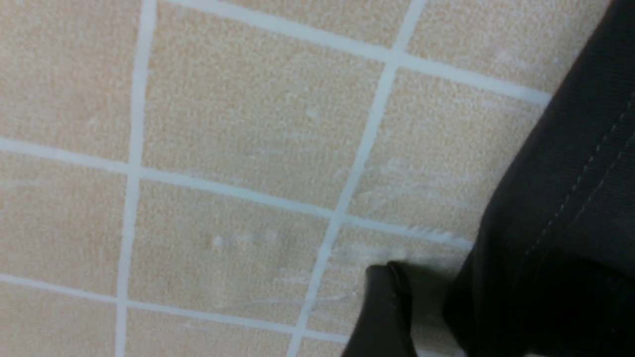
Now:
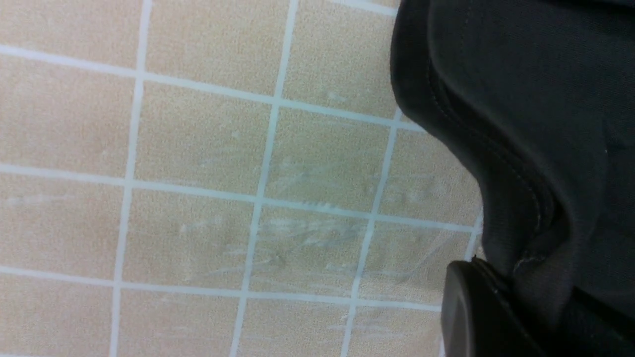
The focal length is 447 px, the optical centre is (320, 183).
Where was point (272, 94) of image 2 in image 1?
[388, 45]
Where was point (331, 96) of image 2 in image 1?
[502, 57]
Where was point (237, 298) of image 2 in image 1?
[289, 335]
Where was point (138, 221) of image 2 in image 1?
[150, 226]
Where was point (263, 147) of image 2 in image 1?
[358, 137]
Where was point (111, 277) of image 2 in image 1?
[113, 293]
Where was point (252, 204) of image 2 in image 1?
[326, 221]
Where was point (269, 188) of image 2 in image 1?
[357, 201]
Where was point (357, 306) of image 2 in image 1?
out of view
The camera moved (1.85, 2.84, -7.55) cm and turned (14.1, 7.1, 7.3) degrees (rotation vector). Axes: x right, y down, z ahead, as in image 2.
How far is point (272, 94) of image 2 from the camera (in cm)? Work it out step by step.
Same point in image 1: (388, 45)
Lens distortion: small
Corrected for the turn = (388, 45) rotated by (-14.1, -7.1, -7.3) degrees = (320, 156)
Shift in y = 156 − 94 = 62 px
Pixels from centre = 156 − 183 = -27 px
Depth = (focal length × move down − pixels from centre × move ahead) / shift = (447 × 2.84 − (-27) × (-7.55)) / 62 = (1269.48 − 203.85) / 62 = 1065.63 / 62 = 17.2 cm
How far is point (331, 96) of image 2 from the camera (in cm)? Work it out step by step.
Same point in image 1: (502, 57)
Lens distortion: small
Corrected for the turn = (502, 57) rotated by (-14.1, -7.1, -7.3) degrees = (425, 156)
Shift in x = 425 − 331 = 94 px
Pixels from centre = 425 − 320 = 105 px
Depth = (focal length × move right − pixels from centre × move ahead) / shift = (447 × 1.85 − 105 × (-7.55)) / 94 = (826.95 − (-792.75)) / 94 = 1619.7 / 94 = 17.2 cm
